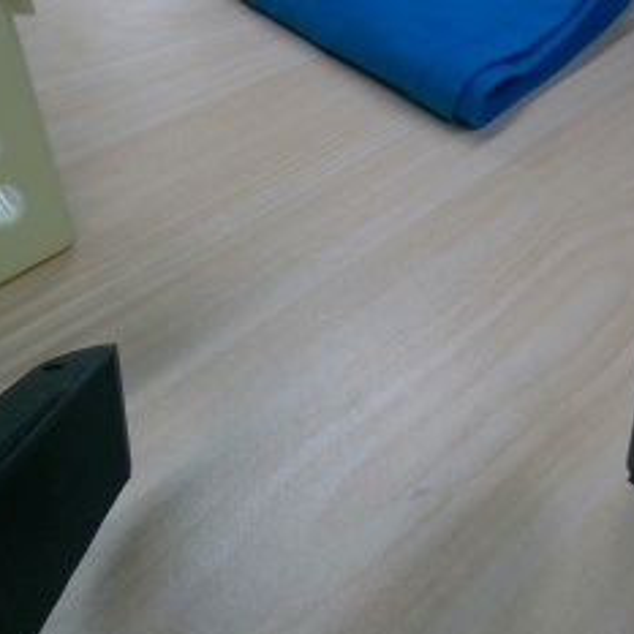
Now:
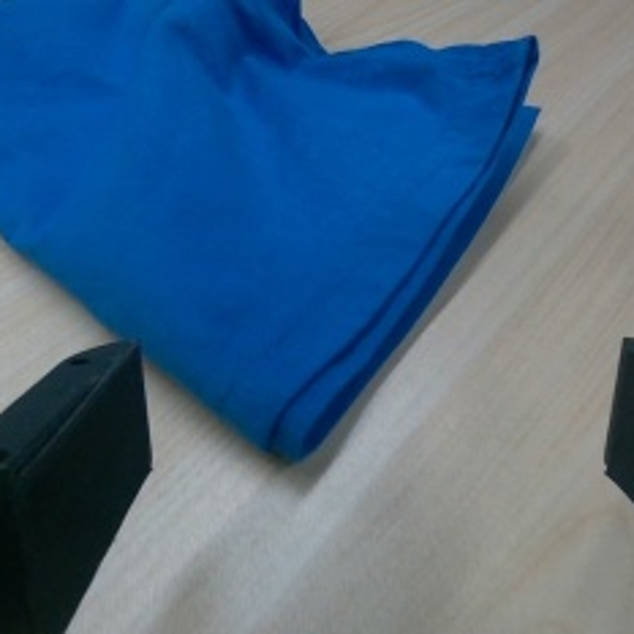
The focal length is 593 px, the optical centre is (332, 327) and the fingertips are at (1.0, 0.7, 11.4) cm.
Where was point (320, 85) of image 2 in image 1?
out of view
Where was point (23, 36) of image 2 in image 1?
out of view
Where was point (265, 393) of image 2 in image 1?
[459, 66]
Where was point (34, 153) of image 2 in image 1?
out of view
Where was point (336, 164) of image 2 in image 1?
out of view
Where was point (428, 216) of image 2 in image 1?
[567, 1]
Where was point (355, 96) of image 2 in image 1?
out of view
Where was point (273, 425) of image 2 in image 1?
[462, 88]
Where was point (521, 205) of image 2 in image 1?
out of view
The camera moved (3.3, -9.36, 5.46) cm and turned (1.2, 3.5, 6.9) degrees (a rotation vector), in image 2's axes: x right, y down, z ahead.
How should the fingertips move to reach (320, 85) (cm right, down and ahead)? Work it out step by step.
Match in image 1: out of view, so can't triangulate
Estimated depth ≈ 20.2 cm
Right of the camera = (x − centre x) × depth ÷ focal length = (320 − 332) × 20.2 ÷ 593 = -0.4 cm
Down from the camera = (y − centre y) × depth ÷ focal length = (85 − 327) × 20.2 ÷ 593 = -8.2 cm
From the fingertips = (right, down, depth) − fingertips = (-0.4, -8.2, 20.2) − (1.0, 0.7, 11.4) = (-1.4, -8.9, 8.8) cm
Would closing now pinch that exact spot? no
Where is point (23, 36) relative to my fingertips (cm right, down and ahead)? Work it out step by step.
Match in image 1: out of view, so can't triangulate
Estimated depth ≈ 21.9 cm
Right of the camera ≈ -11.5 cm
Down from the camera ≈ -10.9 cm
From the fingertips = (right, down, depth) − fingertips = (-11.5, -10.9, 21.9) − (1.0, 0.7, 11.4) = (-12.5, -11.6, 10.5) cm
Would closing now pinch that exact spot? no
